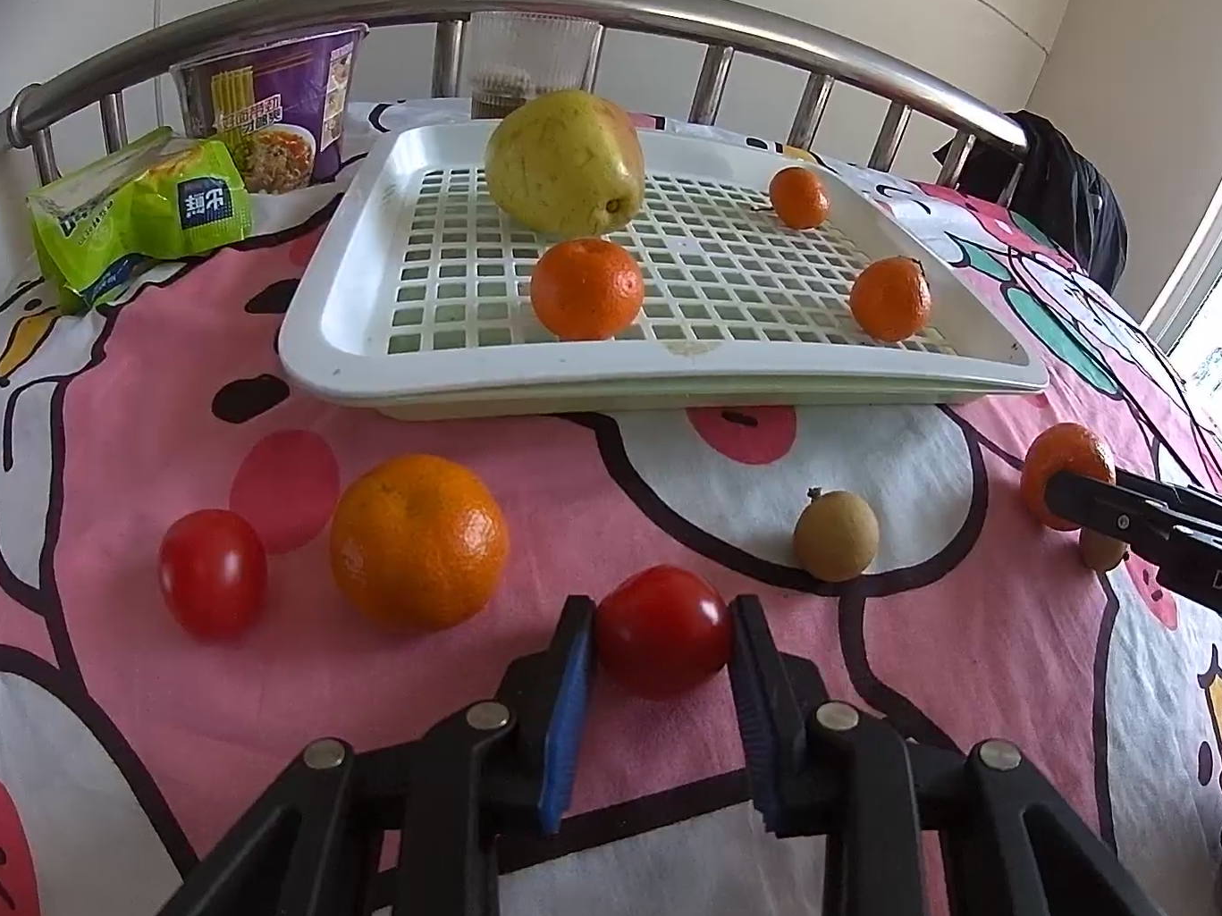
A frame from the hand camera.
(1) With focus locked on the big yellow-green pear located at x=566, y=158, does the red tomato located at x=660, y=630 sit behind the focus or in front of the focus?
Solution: in front of the focus
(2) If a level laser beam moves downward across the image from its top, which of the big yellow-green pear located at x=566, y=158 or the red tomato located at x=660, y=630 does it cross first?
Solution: the big yellow-green pear
